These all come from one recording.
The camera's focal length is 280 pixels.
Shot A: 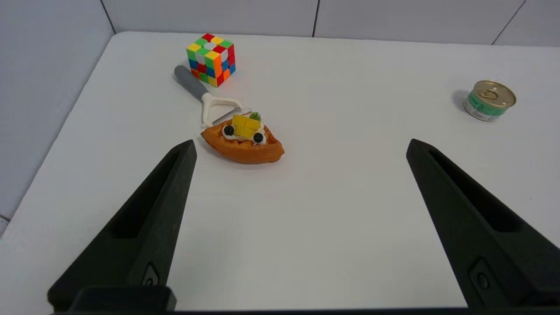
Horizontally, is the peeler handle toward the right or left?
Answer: left
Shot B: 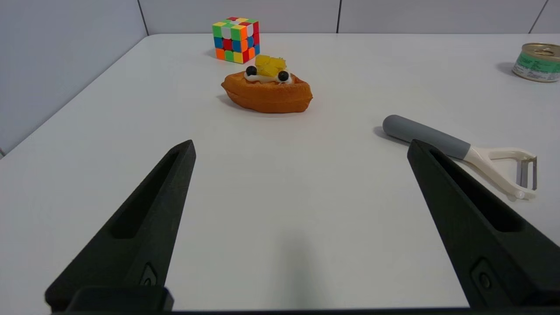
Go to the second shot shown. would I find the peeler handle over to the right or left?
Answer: right
